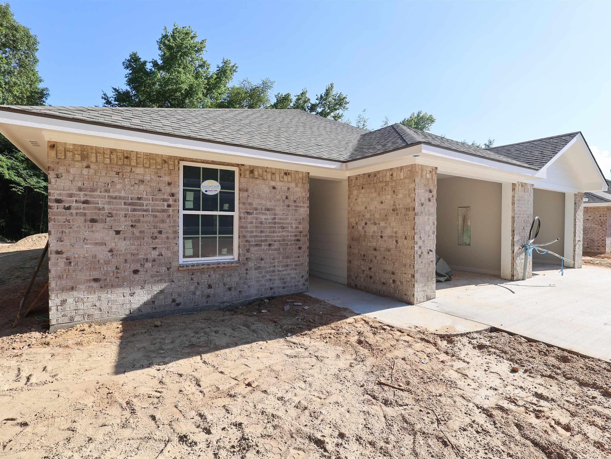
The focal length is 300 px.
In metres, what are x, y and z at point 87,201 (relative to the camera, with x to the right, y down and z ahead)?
(-3.58, -0.46, 5.11)

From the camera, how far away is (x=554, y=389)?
318 cm

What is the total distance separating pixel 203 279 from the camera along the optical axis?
6054 millimetres

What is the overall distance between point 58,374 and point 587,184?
642 inches

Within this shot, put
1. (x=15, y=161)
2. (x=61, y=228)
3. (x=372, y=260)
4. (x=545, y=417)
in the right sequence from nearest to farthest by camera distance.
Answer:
(x=545, y=417) < (x=61, y=228) < (x=372, y=260) < (x=15, y=161)

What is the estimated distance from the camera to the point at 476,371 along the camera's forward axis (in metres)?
3.61

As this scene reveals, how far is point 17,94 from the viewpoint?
1948 cm

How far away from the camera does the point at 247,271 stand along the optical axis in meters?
6.54

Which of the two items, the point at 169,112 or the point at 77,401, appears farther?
the point at 169,112

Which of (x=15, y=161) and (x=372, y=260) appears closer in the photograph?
(x=372, y=260)

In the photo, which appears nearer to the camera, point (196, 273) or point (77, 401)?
point (77, 401)

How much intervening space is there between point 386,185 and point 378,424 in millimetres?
5201

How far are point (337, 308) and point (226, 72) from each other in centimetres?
2524

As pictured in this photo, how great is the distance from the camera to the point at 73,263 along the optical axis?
504cm

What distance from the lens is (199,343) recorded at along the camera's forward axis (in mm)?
4521

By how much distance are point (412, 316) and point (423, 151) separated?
3.15m

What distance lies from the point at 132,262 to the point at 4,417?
2859mm

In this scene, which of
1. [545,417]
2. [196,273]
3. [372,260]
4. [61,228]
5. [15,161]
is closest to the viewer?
[545,417]

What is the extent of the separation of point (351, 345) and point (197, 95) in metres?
23.4

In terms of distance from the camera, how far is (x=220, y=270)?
20.4ft

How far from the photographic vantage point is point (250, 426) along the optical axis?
8.72 feet

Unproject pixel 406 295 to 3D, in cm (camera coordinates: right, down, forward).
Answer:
(221, 143, 646)

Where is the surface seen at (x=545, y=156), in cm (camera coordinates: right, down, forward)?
(751, -228, 909)
